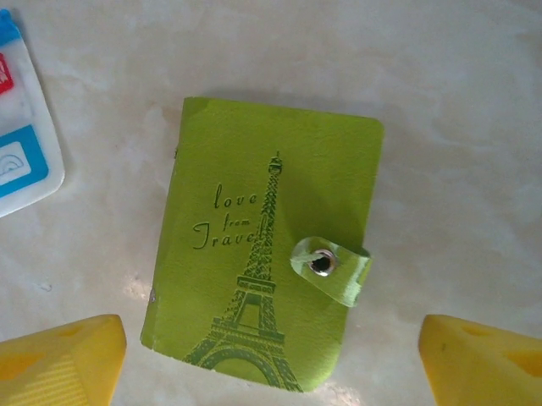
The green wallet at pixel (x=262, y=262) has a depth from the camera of 12.1 cm.
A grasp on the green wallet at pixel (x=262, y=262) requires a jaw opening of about 7.8 cm.
